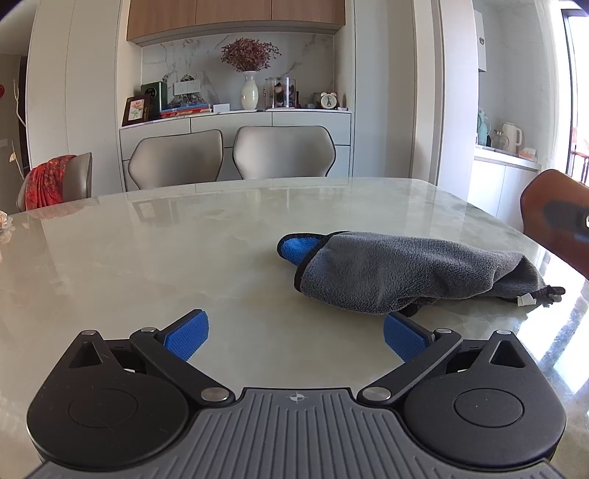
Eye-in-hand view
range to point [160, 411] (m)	0.050
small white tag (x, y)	[526, 300]
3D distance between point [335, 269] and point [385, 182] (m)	0.527
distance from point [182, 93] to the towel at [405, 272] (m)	1.777
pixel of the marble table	[147, 240]
